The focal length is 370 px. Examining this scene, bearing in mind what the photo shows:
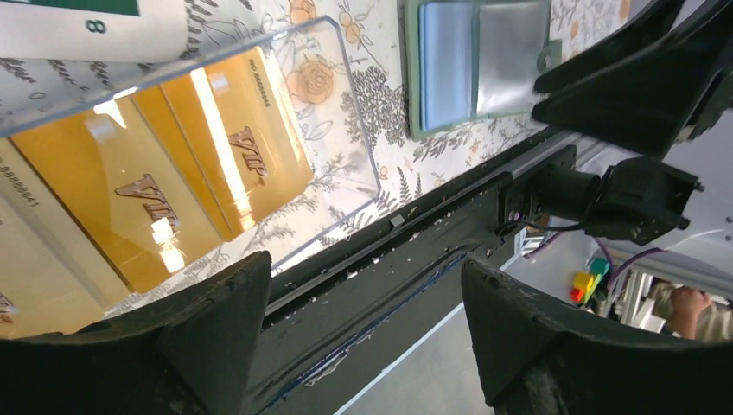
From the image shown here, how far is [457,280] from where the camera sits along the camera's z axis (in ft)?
1.344

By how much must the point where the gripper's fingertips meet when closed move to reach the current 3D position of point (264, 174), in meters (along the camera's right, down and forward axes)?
(-0.056, -0.040, 0.059)

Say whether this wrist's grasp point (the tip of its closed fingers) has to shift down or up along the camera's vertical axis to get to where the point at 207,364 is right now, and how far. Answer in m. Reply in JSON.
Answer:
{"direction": "down", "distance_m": 0.019}

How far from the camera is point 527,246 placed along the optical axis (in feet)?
1.686

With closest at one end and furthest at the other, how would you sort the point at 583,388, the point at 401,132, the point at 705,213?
the point at 583,388 < the point at 401,132 < the point at 705,213

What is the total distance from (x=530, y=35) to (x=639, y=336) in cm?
31.2

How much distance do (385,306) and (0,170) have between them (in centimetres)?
27.2

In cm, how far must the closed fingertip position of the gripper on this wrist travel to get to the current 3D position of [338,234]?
13.2

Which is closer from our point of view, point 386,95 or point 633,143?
point 633,143

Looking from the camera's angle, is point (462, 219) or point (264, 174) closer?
point (264, 174)

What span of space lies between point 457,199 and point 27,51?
335 millimetres

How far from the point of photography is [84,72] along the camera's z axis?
0.518ft

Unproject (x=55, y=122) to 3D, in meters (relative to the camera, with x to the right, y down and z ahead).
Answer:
(-0.121, -0.035, 0.142)

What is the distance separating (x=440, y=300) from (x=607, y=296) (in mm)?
663

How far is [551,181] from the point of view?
45.7cm

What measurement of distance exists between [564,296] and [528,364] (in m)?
0.707

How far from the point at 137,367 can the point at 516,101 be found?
1.216 feet

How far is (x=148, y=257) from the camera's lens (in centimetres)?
17.7

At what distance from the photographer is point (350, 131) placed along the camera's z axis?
26.4cm

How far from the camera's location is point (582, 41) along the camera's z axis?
1.587 feet

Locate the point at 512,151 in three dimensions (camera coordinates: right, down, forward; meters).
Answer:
(0.169, -0.070, 0.435)

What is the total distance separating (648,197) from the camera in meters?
0.373

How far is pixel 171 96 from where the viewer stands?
16.6 cm

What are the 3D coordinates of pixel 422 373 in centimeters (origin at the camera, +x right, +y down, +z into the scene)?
(6.0, 17.9, 41.0)

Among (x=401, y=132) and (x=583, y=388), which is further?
(x=401, y=132)

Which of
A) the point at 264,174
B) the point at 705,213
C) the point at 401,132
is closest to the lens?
the point at 264,174

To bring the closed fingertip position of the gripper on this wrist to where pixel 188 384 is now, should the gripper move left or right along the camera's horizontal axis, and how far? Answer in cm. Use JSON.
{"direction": "left", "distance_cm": 3.7}
